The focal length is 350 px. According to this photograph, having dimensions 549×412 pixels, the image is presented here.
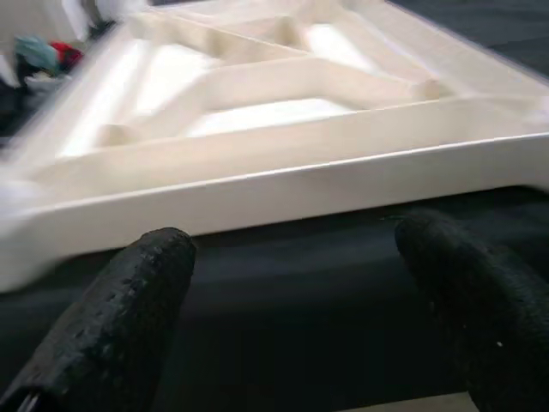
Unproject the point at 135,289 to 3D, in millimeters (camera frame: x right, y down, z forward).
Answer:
(-27, 16, 67)

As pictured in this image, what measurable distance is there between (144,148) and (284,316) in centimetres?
11.5

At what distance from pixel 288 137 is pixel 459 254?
13.7 centimetres

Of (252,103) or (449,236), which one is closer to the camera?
(449,236)

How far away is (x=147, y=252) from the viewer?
0.253 feet

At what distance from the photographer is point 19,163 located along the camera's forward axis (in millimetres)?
193

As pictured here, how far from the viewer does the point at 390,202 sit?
18.2cm

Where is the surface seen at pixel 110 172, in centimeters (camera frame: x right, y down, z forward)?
(-9.2, -1.8, 19.1)

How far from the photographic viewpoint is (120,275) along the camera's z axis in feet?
0.225

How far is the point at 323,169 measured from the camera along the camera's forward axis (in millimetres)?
165

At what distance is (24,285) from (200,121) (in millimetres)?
165

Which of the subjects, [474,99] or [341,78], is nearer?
[474,99]

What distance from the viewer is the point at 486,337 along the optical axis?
0.213ft

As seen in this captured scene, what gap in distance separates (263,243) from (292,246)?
15 mm

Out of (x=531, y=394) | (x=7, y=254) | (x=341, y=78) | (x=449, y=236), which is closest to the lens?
(x=531, y=394)

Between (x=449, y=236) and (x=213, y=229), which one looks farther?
(x=213, y=229)

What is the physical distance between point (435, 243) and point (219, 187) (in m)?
0.105

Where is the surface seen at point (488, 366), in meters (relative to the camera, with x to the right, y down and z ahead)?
(0.039, 0.030, 0.065)

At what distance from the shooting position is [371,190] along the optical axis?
0.176 meters

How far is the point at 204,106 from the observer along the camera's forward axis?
28.8cm

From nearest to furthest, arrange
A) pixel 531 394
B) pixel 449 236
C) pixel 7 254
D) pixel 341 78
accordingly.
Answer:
pixel 531 394
pixel 449 236
pixel 7 254
pixel 341 78

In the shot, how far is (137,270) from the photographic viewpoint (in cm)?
7.0

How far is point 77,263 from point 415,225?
0.160 m
